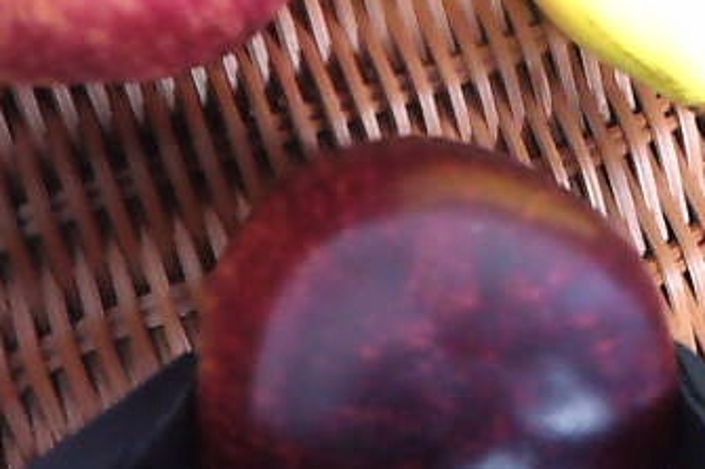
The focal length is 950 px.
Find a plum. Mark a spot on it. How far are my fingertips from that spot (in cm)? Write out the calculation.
Where the fingertips would meet: at (444, 375), depth ≈ 12.3 cm
Plum: at (436, 377), depth ≈ 10.4 cm
Forward = object depth - fingertip depth = 10.4 - 12.3 = -1.9 cm
Right of the fingertips ≈ -0.1 cm
Down from the fingertips ≈ -0.4 cm
Distance = √(forward² + right² + down²) = √((-1.9)² + (-0.1)² + (-0.4)²) = 1.9 cm
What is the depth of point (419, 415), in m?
0.104
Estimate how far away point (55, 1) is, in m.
0.100
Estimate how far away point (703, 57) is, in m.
0.136
